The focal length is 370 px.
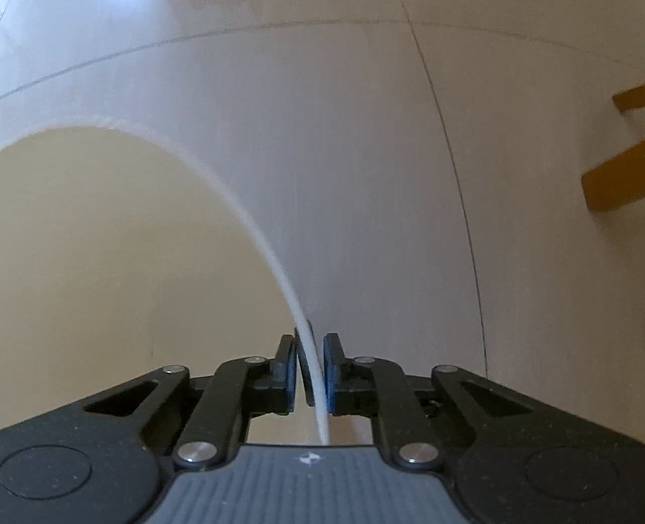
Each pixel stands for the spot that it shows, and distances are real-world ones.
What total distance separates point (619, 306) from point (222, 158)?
57.3 centimetres

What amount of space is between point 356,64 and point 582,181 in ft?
1.15

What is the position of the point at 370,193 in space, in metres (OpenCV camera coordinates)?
(0.053, -0.076, 0.406)

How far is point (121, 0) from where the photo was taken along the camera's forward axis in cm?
42.2

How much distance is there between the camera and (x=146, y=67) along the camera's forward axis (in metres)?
0.41

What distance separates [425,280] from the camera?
0.40m

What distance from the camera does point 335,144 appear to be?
0.41 m

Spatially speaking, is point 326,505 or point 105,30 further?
point 105,30

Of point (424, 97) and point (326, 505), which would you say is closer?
point (326, 505)

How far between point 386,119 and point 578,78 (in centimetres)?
36.4

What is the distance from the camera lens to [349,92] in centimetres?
41.8

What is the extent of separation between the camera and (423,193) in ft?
1.34

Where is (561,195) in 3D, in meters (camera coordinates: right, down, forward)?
(0.319, -0.089, 0.416)

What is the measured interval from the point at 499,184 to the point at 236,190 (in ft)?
1.03

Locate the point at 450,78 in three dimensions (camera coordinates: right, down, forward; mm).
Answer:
(169, -242, 426)

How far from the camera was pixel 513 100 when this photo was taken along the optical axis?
42.8 centimetres

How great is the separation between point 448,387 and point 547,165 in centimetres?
46.2

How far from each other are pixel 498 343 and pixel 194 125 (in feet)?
1.46

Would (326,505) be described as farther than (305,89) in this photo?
No

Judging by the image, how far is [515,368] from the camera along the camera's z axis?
390mm

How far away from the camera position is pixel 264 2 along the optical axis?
42.8cm
